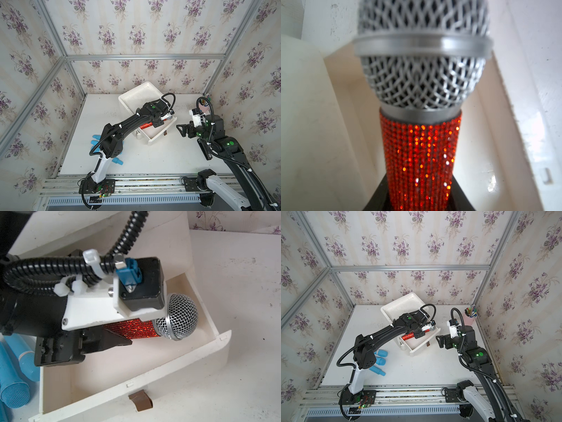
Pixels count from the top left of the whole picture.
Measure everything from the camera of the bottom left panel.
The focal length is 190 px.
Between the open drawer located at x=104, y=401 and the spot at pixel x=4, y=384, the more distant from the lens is the spot at pixel x=4, y=384.
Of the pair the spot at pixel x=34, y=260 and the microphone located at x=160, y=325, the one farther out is the microphone located at x=160, y=325.
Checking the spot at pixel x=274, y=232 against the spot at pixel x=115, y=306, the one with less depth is the spot at pixel x=115, y=306.
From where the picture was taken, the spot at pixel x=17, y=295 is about 6 inches away.
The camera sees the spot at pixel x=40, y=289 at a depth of 6 inches.
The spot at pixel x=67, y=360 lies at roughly 7 inches from the camera.
